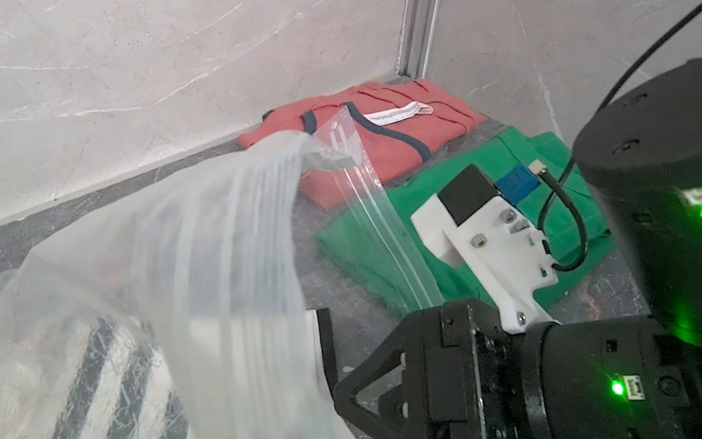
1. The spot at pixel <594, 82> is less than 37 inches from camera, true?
Yes
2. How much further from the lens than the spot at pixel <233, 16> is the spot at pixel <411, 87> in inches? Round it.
6
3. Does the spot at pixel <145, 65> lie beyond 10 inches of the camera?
Yes
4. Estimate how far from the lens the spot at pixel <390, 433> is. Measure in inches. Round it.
8
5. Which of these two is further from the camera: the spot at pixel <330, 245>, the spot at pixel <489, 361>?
spot at pixel <330, 245>
